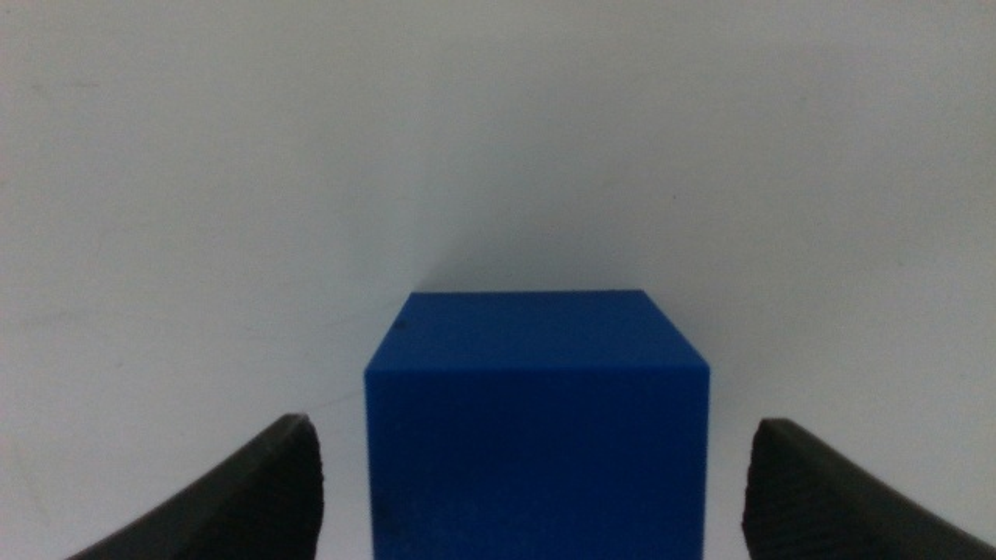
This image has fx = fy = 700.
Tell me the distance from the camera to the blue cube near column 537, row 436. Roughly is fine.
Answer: 11 cm
